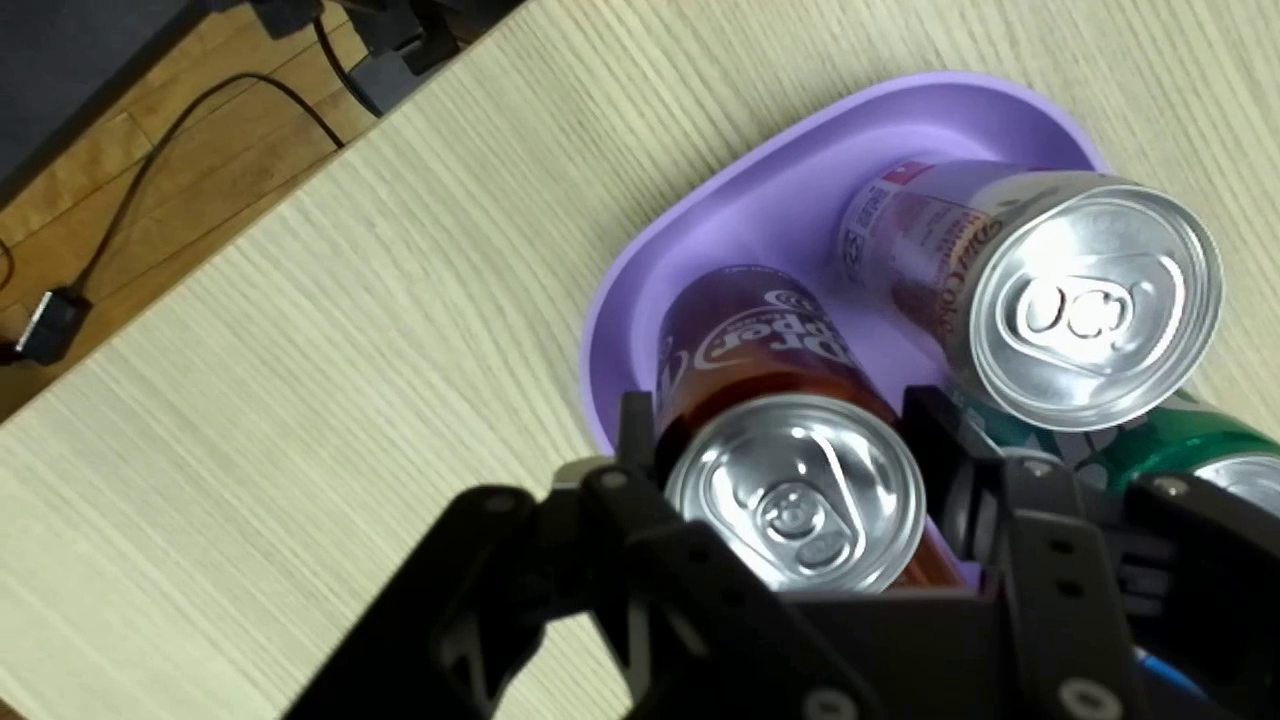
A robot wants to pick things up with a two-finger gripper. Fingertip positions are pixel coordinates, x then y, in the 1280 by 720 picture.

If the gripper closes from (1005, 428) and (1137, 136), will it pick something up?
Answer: Yes

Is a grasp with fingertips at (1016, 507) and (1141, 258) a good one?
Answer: No

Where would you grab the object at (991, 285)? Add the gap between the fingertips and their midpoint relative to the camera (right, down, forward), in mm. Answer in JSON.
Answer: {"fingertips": [[940, 412], [1112, 134]], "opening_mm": 78, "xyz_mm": [94, -18, 184]}

